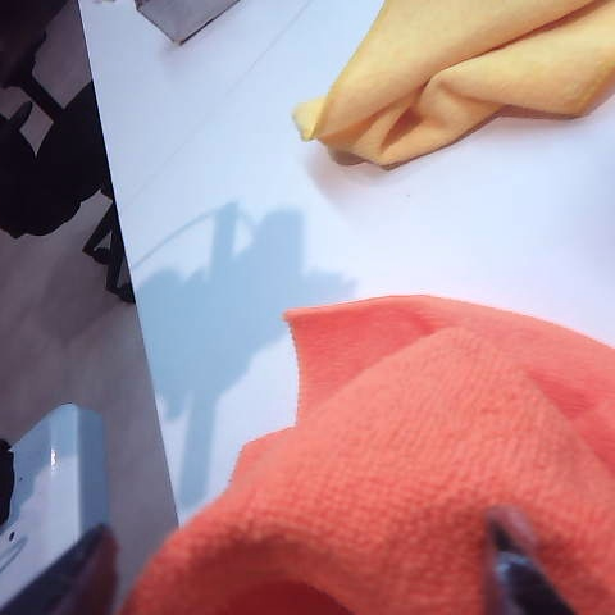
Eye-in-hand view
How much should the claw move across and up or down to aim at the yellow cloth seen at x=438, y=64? Move 1.6 inches right and 1.5 inches up to align with the yellow cloth seen at x=438, y=64.
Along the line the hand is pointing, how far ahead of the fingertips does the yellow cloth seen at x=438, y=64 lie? It's 8.5 inches.
